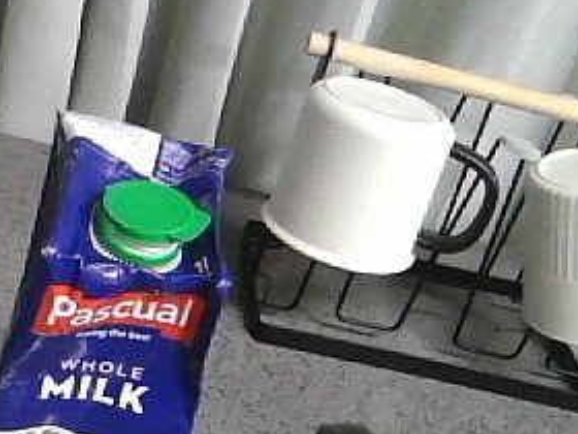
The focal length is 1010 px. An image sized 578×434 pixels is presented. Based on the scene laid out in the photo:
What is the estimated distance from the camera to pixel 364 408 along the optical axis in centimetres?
59.5

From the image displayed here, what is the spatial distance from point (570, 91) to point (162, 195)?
0.559 m

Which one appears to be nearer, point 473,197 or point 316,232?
point 316,232

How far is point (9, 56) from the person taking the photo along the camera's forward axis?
728mm

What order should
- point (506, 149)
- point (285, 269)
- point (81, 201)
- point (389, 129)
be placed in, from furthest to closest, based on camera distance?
point (285, 269)
point (506, 149)
point (389, 129)
point (81, 201)

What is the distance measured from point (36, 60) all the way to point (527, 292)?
0.376m

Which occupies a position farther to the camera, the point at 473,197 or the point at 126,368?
the point at 473,197

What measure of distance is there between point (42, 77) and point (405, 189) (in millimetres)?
310

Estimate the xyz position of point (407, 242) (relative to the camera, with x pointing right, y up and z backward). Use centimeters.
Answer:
(6.8, -1.5, -58.6)

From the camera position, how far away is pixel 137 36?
73.9 centimetres

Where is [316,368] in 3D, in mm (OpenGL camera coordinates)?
(17, -92, -614)

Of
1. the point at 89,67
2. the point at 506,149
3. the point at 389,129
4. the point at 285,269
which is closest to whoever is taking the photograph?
the point at 389,129

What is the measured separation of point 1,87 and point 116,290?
0.470 m

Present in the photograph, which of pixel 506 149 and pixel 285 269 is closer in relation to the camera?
pixel 506 149

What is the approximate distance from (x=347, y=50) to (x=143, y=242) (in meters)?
0.309

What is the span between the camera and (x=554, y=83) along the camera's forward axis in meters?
0.809

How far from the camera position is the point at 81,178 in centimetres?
33.1

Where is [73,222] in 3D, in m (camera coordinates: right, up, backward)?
(-0.069, -0.002, -0.320)

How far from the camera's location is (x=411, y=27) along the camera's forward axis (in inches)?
31.29

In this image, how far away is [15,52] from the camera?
0.723 meters

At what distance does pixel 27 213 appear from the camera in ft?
2.166

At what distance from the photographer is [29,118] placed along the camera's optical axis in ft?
2.449

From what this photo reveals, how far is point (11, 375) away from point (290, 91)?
1.585 feet
